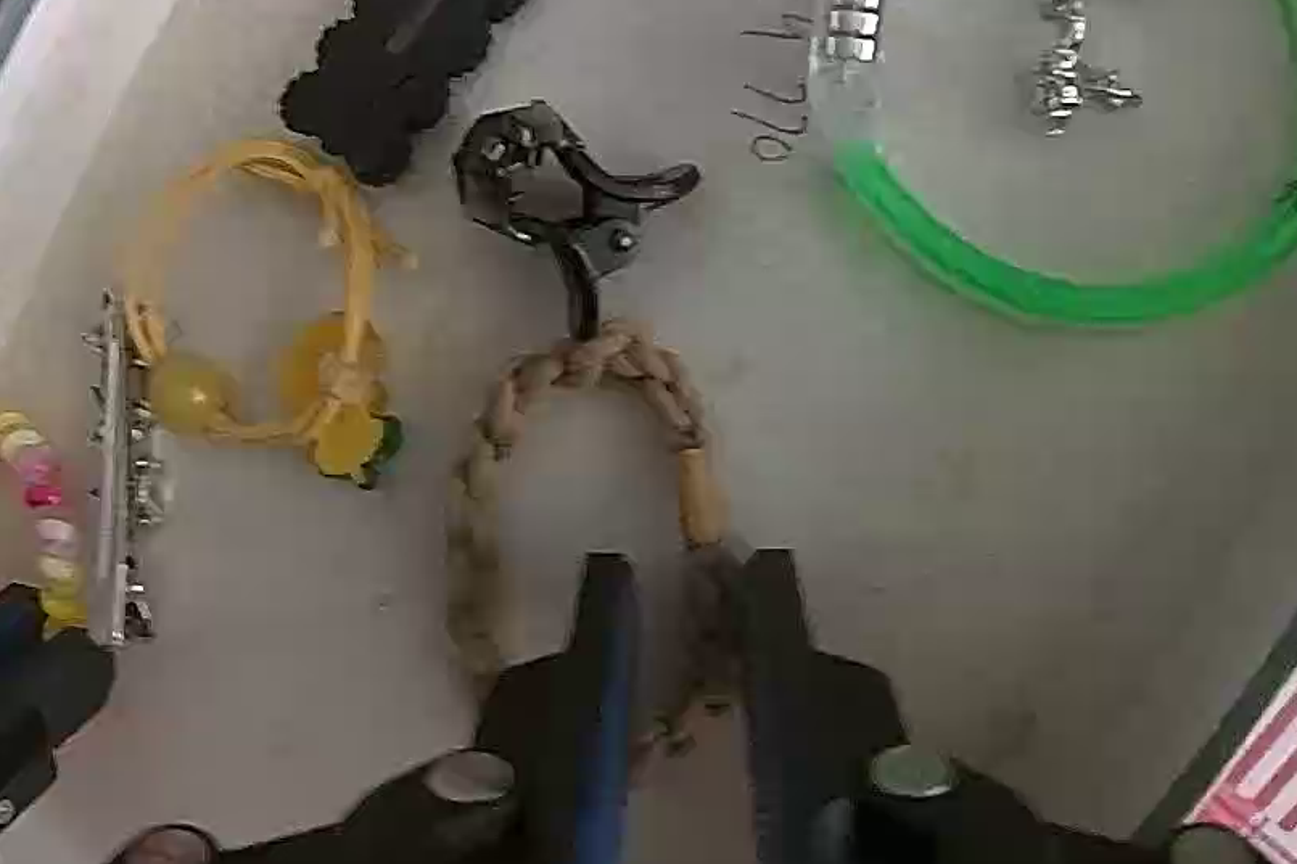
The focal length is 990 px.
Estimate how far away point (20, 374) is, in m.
0.171
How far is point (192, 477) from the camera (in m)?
0.154
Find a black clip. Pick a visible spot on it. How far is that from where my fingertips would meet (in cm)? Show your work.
Where the fingertips would meet: at (687, 610), depth ~ 12.9 cm
Black clip: at (504, 150), depth ~ 12.7 cm
Ahead = object depth - fingertip depth = 12.7 - 12.9 = -0.2 cm
Right of the fingertips ~ -2.4 cm
Down from the fingertips ~ -6.1 cm
Straight-line distance = sqrt(ahead**2 + right**2 + down**2) = sqrt((-0.2)**2 + (-2.4)**2 + (-6.1)**2) = 6.6 cm
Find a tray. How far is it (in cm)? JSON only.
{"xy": [1085, 549], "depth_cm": 11.7}
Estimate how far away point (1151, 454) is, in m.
0.115
